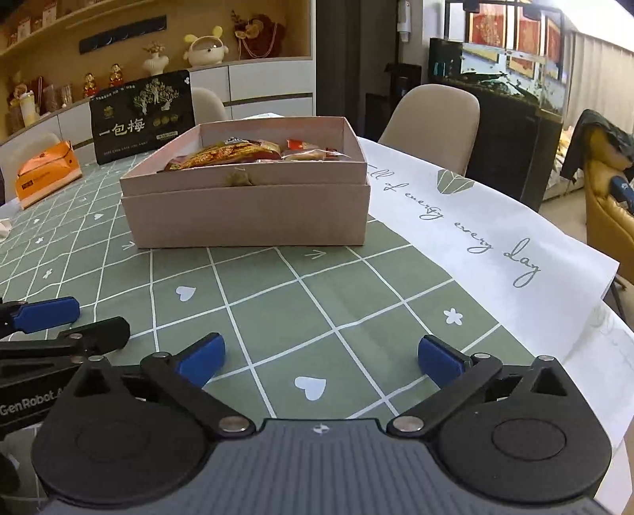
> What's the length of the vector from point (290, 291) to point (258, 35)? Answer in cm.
approx. 163.9 cm
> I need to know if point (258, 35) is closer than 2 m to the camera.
yes
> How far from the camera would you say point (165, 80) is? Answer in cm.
approx. 45.0 cm
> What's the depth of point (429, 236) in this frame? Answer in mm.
approx. 241 mm
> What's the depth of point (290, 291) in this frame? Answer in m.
approx. 0.187 m
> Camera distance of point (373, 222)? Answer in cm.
approx. 25.9 cm
